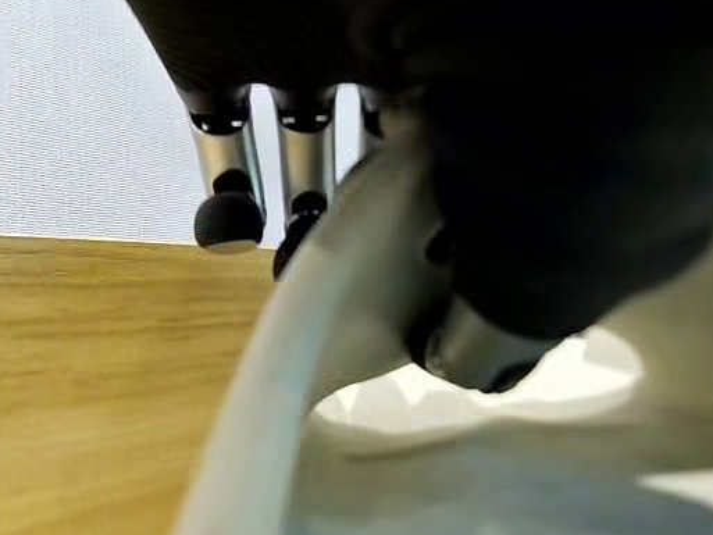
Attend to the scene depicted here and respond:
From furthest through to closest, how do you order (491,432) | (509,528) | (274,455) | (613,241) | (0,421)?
(0,421) → (491,432) → (509,528) → (274,455) → (613,241)

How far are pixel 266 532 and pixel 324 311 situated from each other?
46 millimetres

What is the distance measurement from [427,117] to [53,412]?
183mm

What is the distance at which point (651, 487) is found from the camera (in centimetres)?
14.1

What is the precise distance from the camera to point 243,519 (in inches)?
3.13

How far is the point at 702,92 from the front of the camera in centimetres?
4.5

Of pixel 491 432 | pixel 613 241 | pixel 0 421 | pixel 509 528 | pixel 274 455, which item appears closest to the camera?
pixel 613 241

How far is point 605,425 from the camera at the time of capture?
14.6 cm

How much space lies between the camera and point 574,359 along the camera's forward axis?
0.156 meters

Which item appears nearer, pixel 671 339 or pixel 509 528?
pixel 671 339

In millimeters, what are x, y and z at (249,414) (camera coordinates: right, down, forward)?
(-20, 27, 80)

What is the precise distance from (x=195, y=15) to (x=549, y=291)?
0.228 feet

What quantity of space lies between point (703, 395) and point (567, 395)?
0.062 metres

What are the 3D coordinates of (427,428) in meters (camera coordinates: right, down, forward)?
(0.021, 0.048, 0.126)

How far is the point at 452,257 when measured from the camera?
0.077 m

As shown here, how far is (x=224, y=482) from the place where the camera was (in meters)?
0.084

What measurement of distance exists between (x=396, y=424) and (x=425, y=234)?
0.070 meters

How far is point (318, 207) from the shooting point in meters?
0.150

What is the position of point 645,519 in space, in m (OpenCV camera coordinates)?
(0.089, 0.077, 0.126)

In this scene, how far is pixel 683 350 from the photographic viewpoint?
0.091 metres

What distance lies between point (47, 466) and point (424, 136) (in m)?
0.183

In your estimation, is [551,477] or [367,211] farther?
[551,477]

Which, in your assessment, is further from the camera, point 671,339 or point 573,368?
point 573,368
